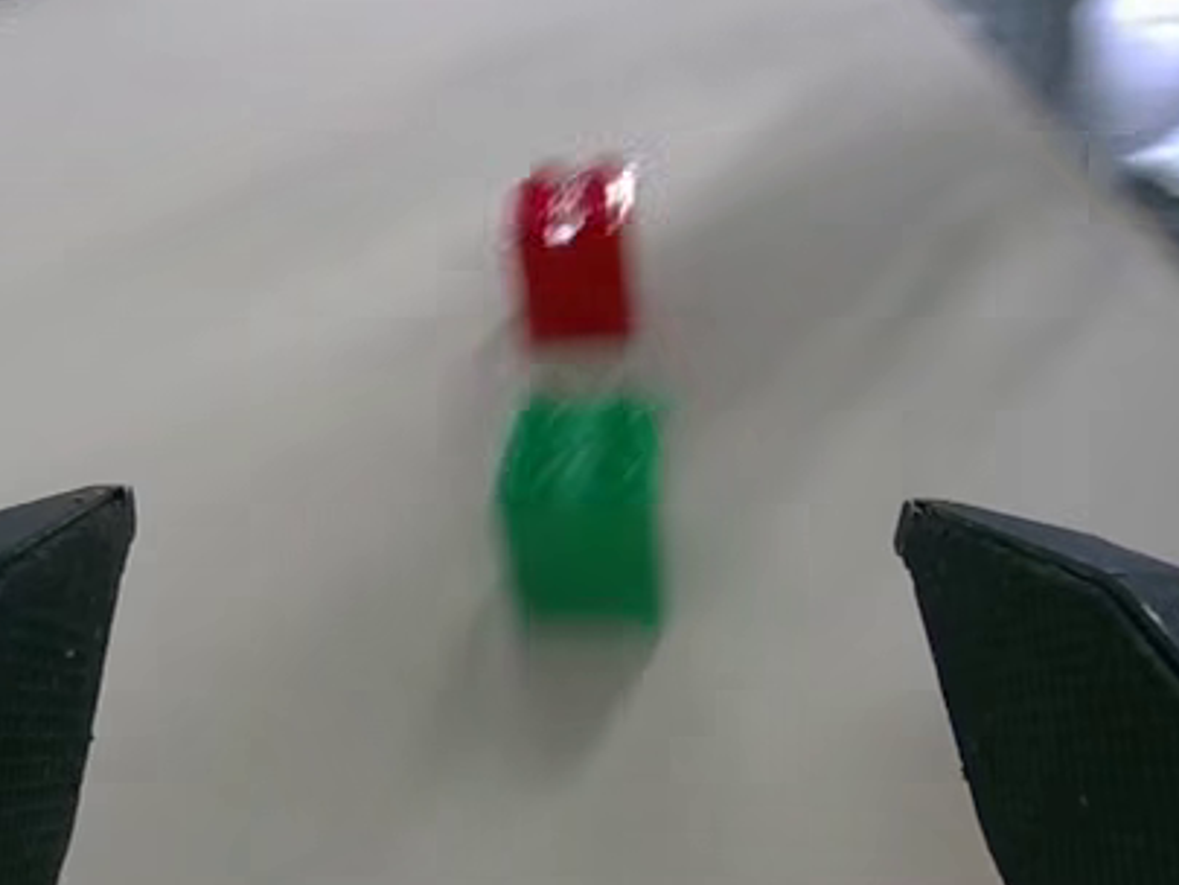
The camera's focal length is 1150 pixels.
The estimated width of the small green studded plastic cube is 1.3 in.
Judging from the image, the small green studded plastic cube is about 2.0 in long.
